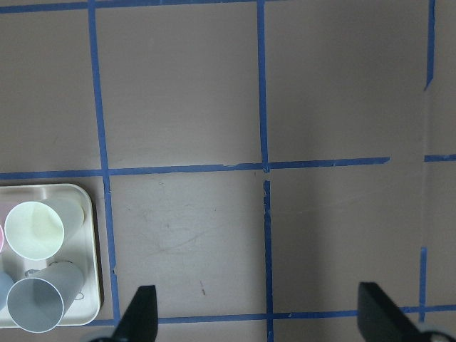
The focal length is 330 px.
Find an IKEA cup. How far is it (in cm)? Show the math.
Pixel: (40, 298)
Edges: (35, 273), (59, 320)
Apparent size = sqrt((59 - 35)^2 + (320 - 273)^2) = 53 px
Actual size: about 7.2 cm
Depth = focal length * actual size / apparent size = 330 * 7.2 / 53 = 44.8 cm
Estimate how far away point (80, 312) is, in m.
0.513
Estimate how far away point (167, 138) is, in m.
0.487
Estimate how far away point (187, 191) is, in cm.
49.6
